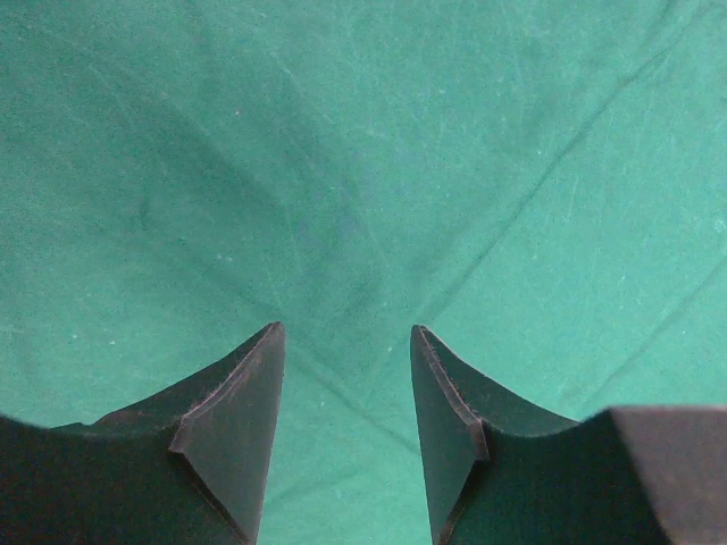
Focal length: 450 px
Estimate the distance between the camera and the point at (60, 419). I need it in cm.
=> 20.1 centimetres
Depth reading at the point at (682, 164)? I need it in cm.
=> 25.3 centimetres
is the point at (151, 376) closer than 40 centimetres to the camera
=> Yes
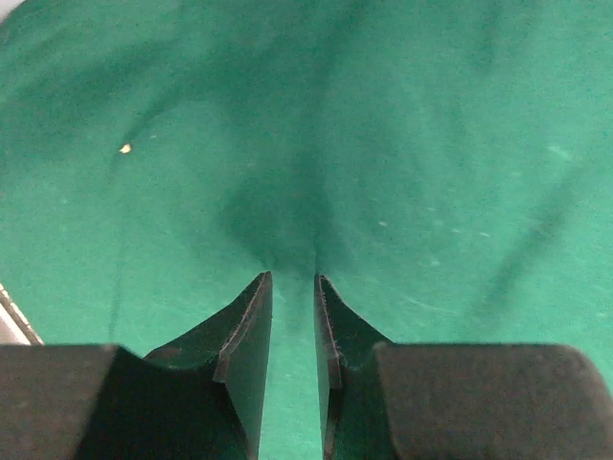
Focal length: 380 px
Estimate the distance between the camera and the point at (228, 32). I need it in cm.
=> 12.8 centimetres
Depth reading at the point at (293, 440)? I need it in cm.
=> 19.9 centimetres
is the point at (95, 104) closer than 25 centimetres to the camera
=> Yes
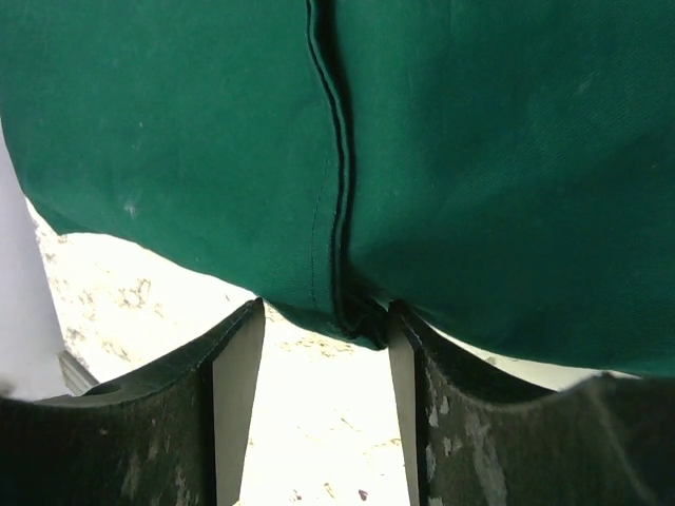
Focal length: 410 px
Estimate the distance between the camera and the point at (536, 57). I need it in cm.
=> 8.7 centimetres
Depth reading at the point at (365, 135)? I need it in cm.
=> 11.1 centimetres
is the point at (314, 315) closer than 6 centimetres to the camera
=> No
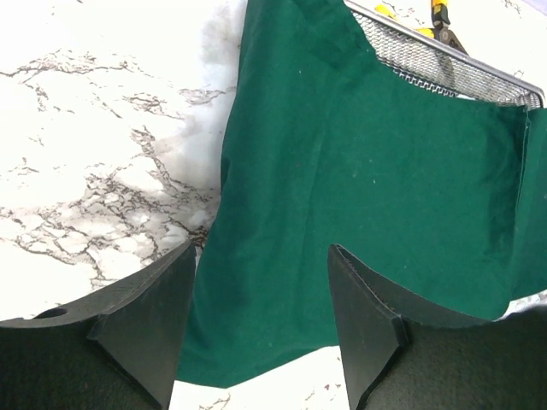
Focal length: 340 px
Estimate the distance between the camera and the point at (125, 390). I need it in cm.
=> 8.0 centimetres
Depth reading at the point at (389, 178)? I need it in cm.
=> 33.5 centimetres
is the point at (238, 32) closer than 60 centimetres to the camera
=> Yes
